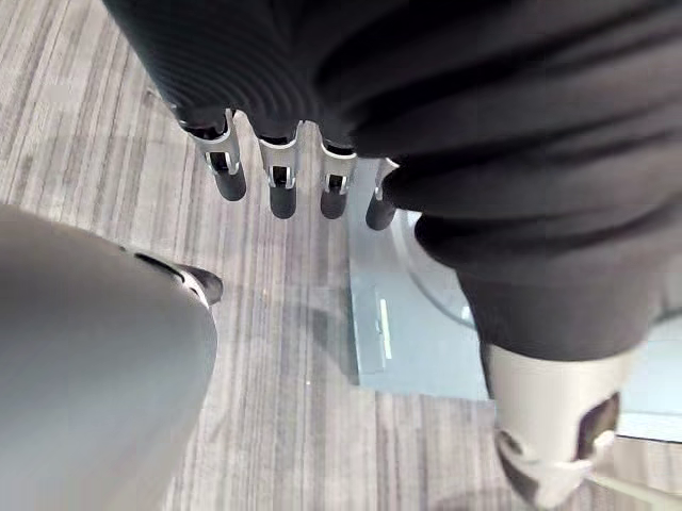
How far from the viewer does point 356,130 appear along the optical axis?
7.1 centimetres

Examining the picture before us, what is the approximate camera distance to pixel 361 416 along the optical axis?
22.61 inches

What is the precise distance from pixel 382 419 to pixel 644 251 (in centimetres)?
58.4

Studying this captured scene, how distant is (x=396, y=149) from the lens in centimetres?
6.6

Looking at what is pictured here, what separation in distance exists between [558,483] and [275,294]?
0.51 m

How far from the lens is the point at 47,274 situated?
0.315 ft

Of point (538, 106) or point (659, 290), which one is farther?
point (659, 290)

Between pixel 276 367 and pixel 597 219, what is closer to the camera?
pixel 597 219

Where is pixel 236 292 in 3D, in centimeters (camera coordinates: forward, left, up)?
(57.6, 20.5, -4.7)

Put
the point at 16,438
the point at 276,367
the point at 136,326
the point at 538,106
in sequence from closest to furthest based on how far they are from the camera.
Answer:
1. the point at 538,106
2. the point at 16,438
3. the point at 136,326
4. the point at 276,367

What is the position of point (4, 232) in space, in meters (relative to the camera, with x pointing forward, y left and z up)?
(0.094, 0.102, 0.010)

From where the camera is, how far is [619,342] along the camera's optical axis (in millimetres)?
83

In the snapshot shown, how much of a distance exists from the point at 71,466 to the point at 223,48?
0.12 m

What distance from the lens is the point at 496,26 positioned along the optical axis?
0.05 meters

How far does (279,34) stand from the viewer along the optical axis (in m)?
0.06

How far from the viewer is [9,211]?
0.358 ft

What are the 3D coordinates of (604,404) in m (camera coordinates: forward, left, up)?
(0.103, -0.081, -0.044)

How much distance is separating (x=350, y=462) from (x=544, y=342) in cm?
58.1

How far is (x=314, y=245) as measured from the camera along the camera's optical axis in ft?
2.00

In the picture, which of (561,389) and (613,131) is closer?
(613,131)

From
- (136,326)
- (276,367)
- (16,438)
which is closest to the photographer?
(16,438)

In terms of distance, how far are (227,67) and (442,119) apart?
5.3 cm

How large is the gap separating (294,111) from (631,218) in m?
0.08
